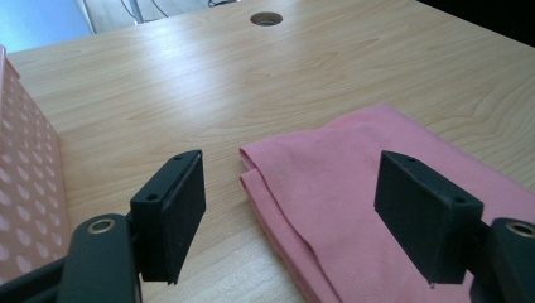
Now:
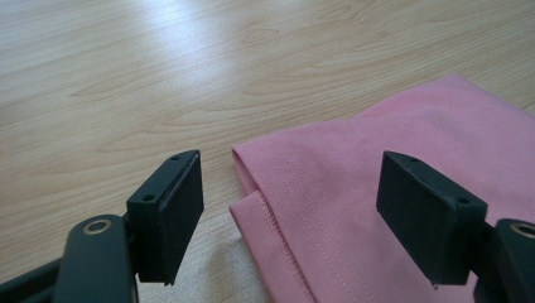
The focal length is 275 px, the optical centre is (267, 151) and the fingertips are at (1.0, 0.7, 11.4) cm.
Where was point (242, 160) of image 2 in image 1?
[246, 153]
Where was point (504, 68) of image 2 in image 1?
[420, 99]
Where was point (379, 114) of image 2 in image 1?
[332, 127]
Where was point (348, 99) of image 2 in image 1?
[315, 119]
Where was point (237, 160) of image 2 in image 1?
[243, 155]
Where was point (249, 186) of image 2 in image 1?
[250, 167]
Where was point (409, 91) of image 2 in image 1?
[353, 113]
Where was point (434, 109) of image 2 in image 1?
[368, 124]
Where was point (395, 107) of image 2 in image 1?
[342, 123]
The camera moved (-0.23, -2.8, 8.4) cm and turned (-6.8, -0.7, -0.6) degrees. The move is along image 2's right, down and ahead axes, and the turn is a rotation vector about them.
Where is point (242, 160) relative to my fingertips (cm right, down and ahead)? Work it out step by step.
In image 1: (246, 153)
Lens distortion: small
With the camera's turn undone = (246, 153) rotated by (6.8, 0.7, 0.6) degrees = (249, 120)
Disparity in y = 120 - 160 = -40 px
Pixels from centre = 120 - 151 = -31 px
Depth = (focal length * move down - pixels from centre * move ahead) / disparity = (275 * (-2.8) - (-31) * 8.4) / (-40) = (-770 - (-260.4)) / (-40) = -509.6 / (-40) = 12.7 cm
Right of the camera = (x - centre x) * depth / focal length = (242 - 267) * 12.7 / 275 = -1.2 cm
Down from the camera = (y - centre y) * depth / focal length = (160 - 151) * 12.7 / 275 = 0.4 cm
From the fingertips = (right, down, depth) - fingertips = (-1.2, 0.4, 12.7) - (1.0, 0.7, 11.4) = (-2.2, -0.3, 1.3) cm
Between the fingers? maybe
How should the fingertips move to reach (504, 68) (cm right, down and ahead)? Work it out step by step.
In image 1: (420, 99)
Lens distortion: small
With the camera's turn undone = (420, 99) rotated by (6.8, 0.7, 0.6) degrees = (430, 65)
Disparity in x = 430 - 504 = -74 px
Pixels from centre = 430 - 267 = 163 px
Depth = (focal length * move right - pixels from centre * move ahead) / disparity = (275 * (-0.23) - 163 * 8.4) / (-74) = (-63.25 - 1369.2) / (-74) = -1432.45 / (-74) = 19.4 cm
Right of the camera: about 16.9 cm
Down from the camera: about -5.9 cm
From the fingertips = (right, down, depth) - fingertips = (16.9, -5.9, 19.4) - (1.0, 0.7, 11.4) = (15.9, -6.6, 8.0) cm
Between the fingers? no
